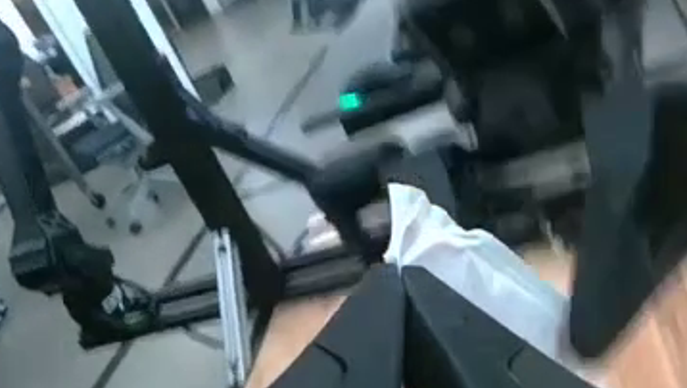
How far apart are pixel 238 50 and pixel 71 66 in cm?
121.3

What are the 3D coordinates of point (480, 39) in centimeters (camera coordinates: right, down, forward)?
(4.8, -5.4, 21.5)

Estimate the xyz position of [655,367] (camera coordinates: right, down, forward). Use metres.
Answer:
(0.213, 0.118, 0.426)

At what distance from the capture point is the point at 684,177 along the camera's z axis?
18.5cm

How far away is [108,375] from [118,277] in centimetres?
181.9

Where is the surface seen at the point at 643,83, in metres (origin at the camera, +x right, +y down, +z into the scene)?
(0.089, -0.033, 0.183)

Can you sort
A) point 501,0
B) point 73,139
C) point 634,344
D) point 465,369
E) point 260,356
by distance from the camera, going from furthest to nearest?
1. point 73,139
2. point 260,356
3. point 634,344
4. point 501,0
5. point 465,369

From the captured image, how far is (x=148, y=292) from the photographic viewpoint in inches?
31.55

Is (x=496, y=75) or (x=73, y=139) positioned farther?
(x=73, y=139)

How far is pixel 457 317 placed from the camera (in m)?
0.083

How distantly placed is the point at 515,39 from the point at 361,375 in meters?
0.174

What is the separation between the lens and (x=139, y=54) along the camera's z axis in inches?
22.33

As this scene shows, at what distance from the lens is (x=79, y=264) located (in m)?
0.751

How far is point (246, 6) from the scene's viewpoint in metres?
5.061

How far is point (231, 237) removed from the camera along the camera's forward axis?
2.136 ft

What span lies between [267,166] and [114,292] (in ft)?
1.062

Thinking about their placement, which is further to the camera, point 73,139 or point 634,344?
point 73,139

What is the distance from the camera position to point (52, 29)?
432.3cm

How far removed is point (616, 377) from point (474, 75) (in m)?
0.302

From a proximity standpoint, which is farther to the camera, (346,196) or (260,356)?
(260,356)

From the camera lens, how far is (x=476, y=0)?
203 mm

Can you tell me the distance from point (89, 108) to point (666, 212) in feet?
13.099

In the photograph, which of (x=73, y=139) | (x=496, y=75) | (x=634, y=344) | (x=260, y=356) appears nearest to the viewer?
(x=496, y=75)
